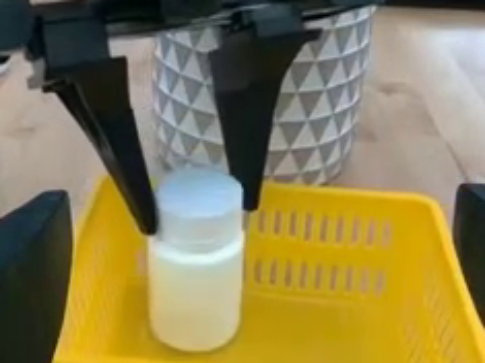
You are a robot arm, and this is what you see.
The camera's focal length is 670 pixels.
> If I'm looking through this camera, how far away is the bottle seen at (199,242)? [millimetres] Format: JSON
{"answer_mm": 256}
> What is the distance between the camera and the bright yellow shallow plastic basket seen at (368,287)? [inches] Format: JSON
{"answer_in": 12.1}
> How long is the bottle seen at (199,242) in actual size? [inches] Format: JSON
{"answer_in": 3.1}
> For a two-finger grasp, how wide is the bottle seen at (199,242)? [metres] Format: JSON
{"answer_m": 0.037}
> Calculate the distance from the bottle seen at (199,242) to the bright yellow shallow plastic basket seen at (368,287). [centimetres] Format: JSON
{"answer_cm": 10.0}
